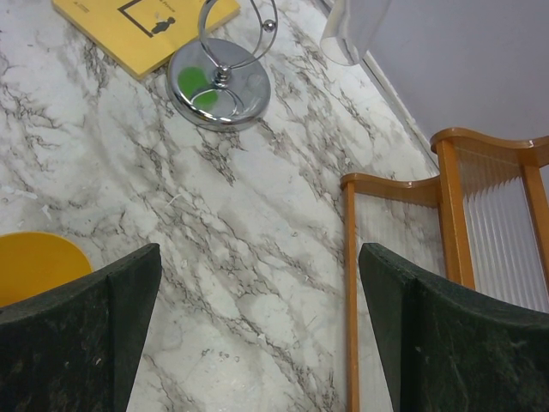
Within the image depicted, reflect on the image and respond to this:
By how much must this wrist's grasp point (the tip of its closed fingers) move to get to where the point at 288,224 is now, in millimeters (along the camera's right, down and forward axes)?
(23, 4, 299)

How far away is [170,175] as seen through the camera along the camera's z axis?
1.375 feet

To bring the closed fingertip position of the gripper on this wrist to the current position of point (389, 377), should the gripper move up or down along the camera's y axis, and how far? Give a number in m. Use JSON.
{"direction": "down", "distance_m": 0.040}

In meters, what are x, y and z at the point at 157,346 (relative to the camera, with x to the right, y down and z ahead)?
(-0.125, 0.146, 0.354)

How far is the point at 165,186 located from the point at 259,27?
0.321 meters

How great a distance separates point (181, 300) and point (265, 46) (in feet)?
1.336

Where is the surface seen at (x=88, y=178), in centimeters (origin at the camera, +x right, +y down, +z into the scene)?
(-21.6, -3.3, 38.6)

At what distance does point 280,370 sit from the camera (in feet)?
1.261

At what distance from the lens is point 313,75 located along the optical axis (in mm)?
553

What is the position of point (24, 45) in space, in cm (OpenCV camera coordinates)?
(-31.1, -20.0, 41.3)

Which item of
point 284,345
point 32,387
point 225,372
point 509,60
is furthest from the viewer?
point 509,60

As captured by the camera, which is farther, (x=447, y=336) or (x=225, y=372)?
(x=225, y=372)

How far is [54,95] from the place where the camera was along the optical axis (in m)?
0.405

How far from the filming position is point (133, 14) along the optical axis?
462 millimetres

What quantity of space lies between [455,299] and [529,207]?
1.280 feet

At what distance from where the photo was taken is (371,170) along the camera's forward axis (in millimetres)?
525

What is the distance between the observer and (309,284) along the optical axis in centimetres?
43.0

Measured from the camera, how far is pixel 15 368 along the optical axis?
0.064 metres

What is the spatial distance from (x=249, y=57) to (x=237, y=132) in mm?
120

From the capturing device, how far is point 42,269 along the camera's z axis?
234 millimetres

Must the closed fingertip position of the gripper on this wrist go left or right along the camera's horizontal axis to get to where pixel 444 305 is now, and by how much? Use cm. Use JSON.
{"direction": "right", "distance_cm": 4.7}

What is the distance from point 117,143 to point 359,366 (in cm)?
40.4

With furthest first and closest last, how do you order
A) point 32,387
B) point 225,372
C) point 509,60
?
point 509,60
point 225,372
point 32,387

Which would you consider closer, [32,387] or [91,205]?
[32,387]

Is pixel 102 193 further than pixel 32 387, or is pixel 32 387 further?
pixel 102 193

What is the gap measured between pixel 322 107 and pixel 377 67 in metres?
0.170

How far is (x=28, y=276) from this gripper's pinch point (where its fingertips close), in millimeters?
190
